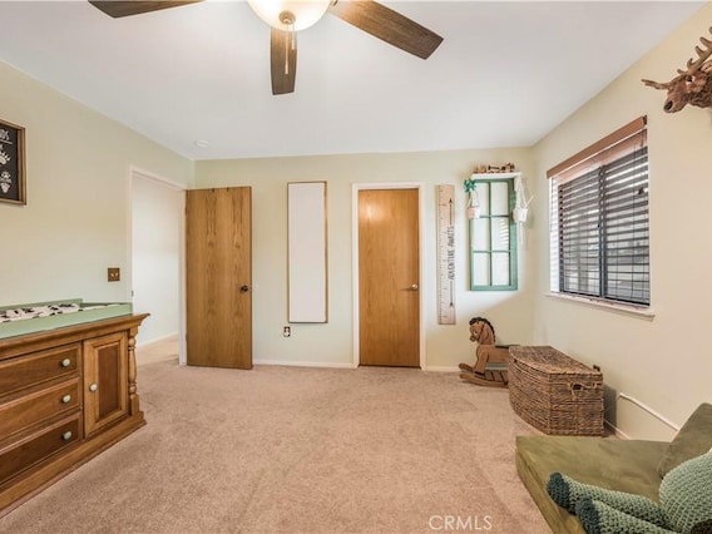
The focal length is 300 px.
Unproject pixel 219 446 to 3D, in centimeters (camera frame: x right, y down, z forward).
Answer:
(-87, 115, 190)

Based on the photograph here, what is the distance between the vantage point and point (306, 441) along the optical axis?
6.45 ft

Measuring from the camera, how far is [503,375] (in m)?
2.98

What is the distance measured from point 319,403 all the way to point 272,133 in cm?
247

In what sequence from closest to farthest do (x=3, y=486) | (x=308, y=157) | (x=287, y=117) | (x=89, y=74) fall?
(x=3, y=486), (x=89, y=74), (x=287, y=117), (x=308, y=157)

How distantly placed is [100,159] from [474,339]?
145 inches

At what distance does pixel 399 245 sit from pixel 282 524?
8.75ft

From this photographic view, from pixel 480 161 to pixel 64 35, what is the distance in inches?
132

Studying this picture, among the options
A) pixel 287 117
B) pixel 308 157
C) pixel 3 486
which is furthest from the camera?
pixel 308 157

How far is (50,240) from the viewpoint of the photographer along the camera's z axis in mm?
2039

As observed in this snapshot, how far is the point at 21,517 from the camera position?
1349mm

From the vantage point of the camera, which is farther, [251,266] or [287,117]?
[251,266]

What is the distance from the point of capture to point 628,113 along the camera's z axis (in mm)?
1955

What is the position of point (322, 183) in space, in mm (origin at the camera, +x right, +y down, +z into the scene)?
(-380, -941, 3410)

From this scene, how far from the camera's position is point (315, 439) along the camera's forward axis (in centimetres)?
200

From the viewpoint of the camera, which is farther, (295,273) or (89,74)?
(295,273)

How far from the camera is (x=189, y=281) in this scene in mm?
3445

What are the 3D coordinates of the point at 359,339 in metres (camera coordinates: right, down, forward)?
(0.03, 0.83, 3.46)

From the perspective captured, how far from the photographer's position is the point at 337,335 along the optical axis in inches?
135

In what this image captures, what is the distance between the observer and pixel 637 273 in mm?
1973

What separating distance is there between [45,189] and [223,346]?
2.07 metres

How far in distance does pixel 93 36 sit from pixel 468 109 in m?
2.45
